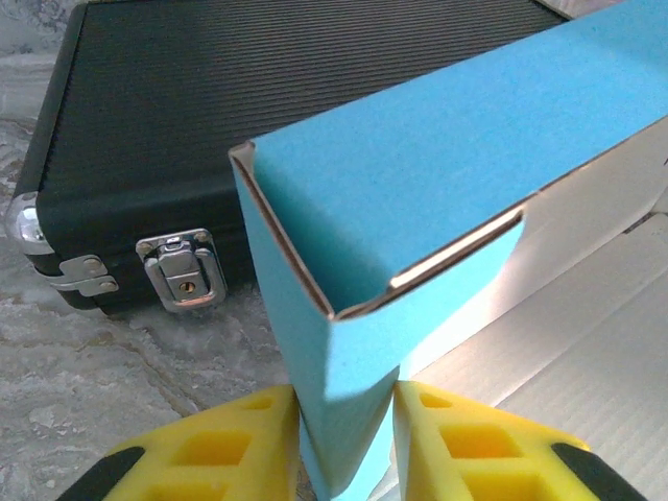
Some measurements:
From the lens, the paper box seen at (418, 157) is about 2.4 inches away.
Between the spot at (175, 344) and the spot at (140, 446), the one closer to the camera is the spot at (140, 446).
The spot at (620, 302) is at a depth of 7.5 inches.
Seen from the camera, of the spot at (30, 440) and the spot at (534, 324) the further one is the spot at (534, 324).
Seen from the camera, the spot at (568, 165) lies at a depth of 2.5 inches.
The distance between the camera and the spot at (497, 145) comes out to 2.5 inches.
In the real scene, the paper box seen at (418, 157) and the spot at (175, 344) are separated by 5.9 inches, point to point.
